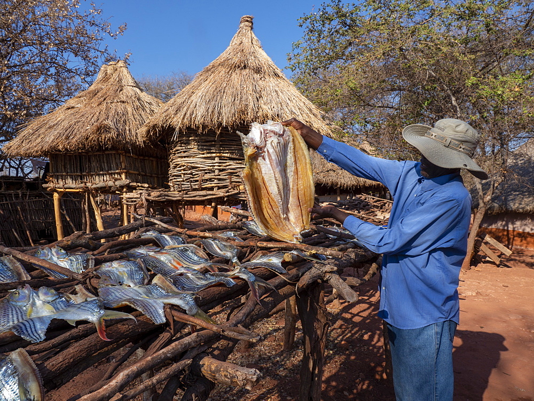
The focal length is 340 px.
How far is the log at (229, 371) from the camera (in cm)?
135.4
